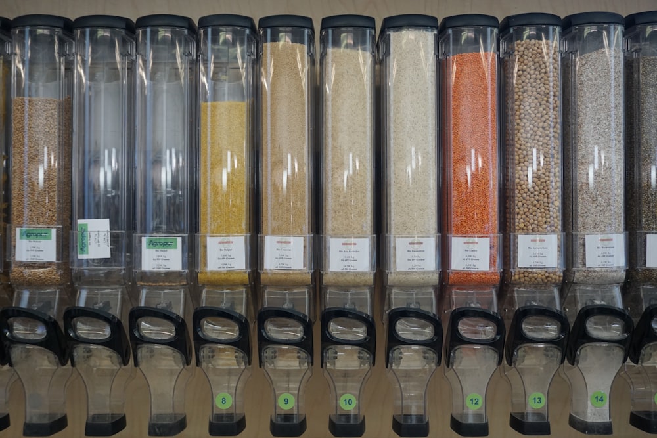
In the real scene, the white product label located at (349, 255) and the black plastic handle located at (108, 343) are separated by 0.59 m, point to point.
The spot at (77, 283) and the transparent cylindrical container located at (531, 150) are 1.14 m apart.
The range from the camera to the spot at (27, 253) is 1.87 m.
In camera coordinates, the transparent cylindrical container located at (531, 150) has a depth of 1.88 m.
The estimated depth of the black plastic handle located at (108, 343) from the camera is 1.80 m.
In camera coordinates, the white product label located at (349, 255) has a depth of 1.85 m.
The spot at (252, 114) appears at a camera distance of 1.94 m.
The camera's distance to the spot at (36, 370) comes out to 1.87 m.
